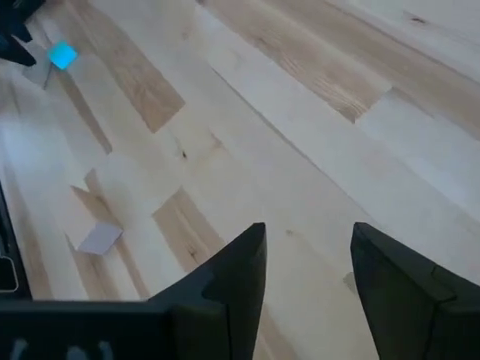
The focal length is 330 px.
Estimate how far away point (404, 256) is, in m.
0.08
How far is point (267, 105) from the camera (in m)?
0.29
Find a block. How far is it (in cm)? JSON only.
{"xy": [89, 224], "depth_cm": 27.3}
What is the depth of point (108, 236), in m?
0.29
